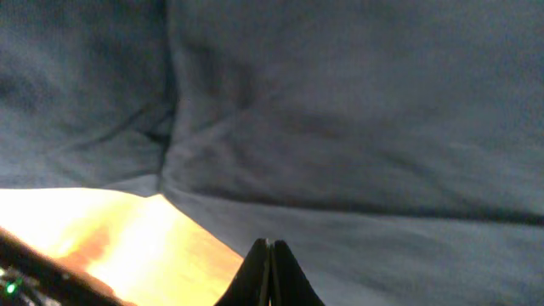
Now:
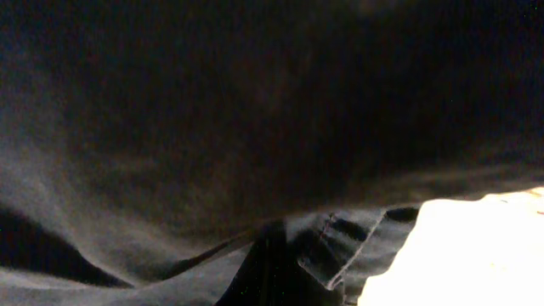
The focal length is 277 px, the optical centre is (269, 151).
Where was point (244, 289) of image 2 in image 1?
on the gripper
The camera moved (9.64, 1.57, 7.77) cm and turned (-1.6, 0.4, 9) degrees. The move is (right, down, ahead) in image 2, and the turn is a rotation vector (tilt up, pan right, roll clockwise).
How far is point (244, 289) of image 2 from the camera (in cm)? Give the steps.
Same point in image 1: it moves with the camera, so can't triangulate
Depth by eye ~ 6.0 cm
